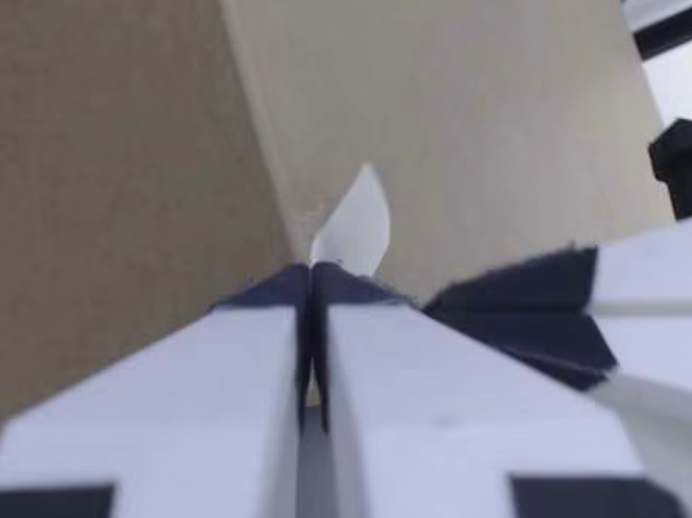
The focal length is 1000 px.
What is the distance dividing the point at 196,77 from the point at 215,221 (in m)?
0.03

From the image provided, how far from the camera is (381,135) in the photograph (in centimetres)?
21.3

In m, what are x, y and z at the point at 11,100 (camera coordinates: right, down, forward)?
(-0.067, -0.032, 0.198)

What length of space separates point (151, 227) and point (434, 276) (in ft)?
0.21

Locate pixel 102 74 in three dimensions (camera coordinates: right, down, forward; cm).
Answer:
(-4.6, -3.5, 18.7)

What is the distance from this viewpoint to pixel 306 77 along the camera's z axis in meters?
0.19

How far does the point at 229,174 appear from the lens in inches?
6.85

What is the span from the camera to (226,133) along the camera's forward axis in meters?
0.17

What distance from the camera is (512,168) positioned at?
0.28m

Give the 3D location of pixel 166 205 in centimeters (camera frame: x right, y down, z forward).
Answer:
(-3.3, -1.0, 18.1)

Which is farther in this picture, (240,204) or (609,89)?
(609,89)

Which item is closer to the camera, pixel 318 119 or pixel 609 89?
pixel 318 119

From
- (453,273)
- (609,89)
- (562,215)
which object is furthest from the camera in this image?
(609,89)

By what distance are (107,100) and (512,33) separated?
0.18 meters

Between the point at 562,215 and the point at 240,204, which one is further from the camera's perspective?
the point at 562,215

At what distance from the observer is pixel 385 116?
217 millimetres

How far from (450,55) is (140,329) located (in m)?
0.12

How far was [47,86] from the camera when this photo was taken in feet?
0.63

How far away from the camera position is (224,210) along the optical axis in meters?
0.17

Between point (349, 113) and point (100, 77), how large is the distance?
0.05 meters

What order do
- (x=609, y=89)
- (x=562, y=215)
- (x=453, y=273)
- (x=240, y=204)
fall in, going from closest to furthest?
(x=240, y=204) → (x=453, y=273) → (x=562, y=215) → (x=609, y=89)

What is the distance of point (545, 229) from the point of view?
11.36 inches
